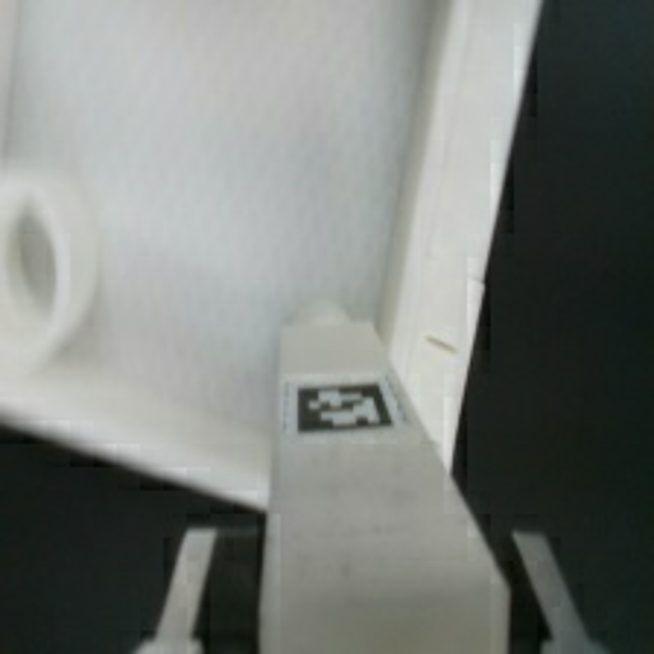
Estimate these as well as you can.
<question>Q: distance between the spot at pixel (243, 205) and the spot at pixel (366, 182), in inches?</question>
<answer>1.8 in.</answer>
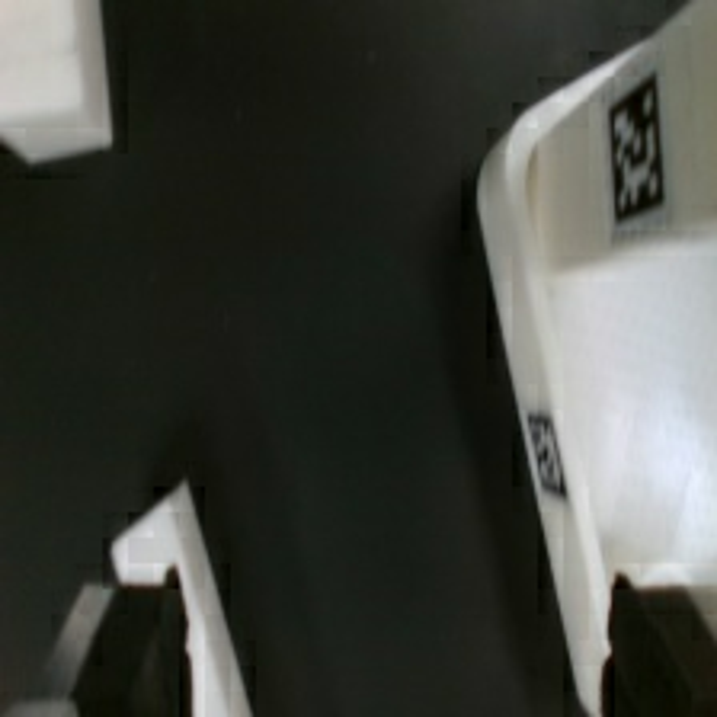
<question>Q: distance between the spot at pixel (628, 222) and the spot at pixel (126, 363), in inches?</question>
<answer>7.1 in.</answer>
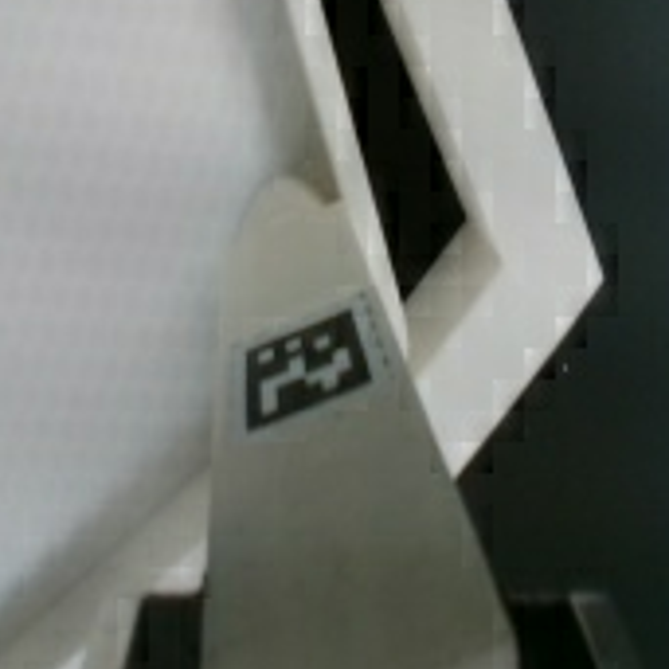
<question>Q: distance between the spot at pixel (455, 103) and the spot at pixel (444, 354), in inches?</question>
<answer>1.5 in.</answer>
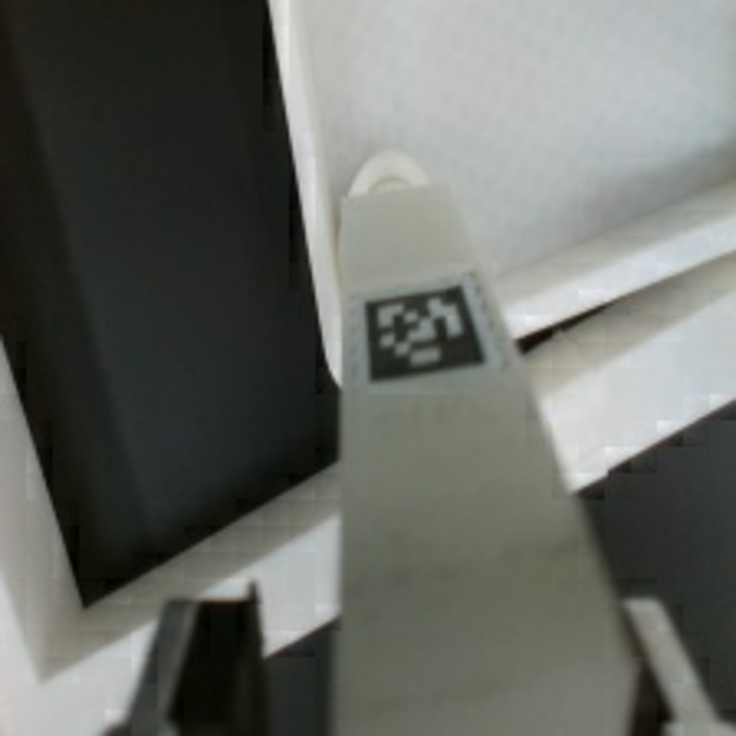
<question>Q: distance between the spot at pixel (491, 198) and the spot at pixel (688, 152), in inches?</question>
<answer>2.7 in.</answer>
